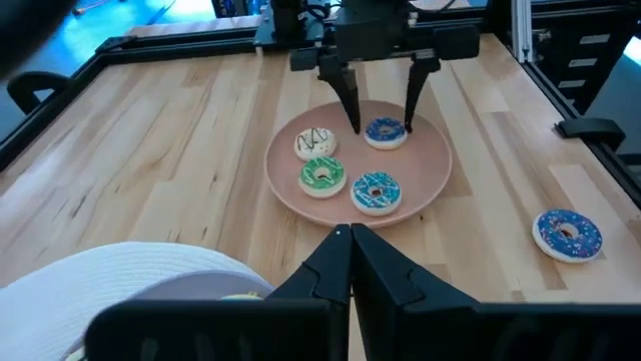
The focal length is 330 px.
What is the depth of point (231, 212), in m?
0.340
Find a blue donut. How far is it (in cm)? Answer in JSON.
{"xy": [579, 246], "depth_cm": 26.1}
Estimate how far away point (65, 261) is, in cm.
31.3
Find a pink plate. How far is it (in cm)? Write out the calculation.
Position in the image: (417, 163)
Edges: (266, 153), (446, 181)
Span in pixels = sqrt((446 - 266)^2 + (181 - 153)^2) = 182 px
Physical span: about 19.0 cm
Depth = focal length * physical span / span in pixels = 330 * 19.0 / 182 = 34.5 cm
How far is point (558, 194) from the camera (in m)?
0.317
